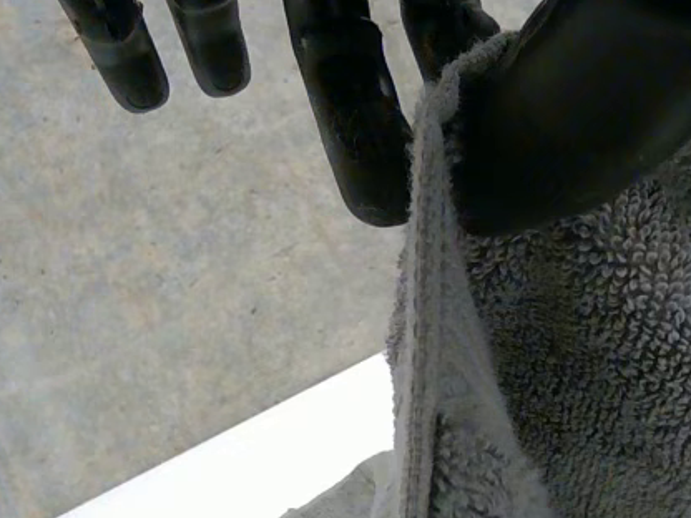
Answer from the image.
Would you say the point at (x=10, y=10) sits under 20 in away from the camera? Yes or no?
no
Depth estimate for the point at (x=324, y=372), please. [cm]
70.3 cm
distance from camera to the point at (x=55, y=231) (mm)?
645 mm
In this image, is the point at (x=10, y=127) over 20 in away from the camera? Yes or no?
yes
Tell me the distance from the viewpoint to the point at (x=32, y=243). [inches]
25.3 in
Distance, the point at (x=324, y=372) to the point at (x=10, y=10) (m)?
0.452 m
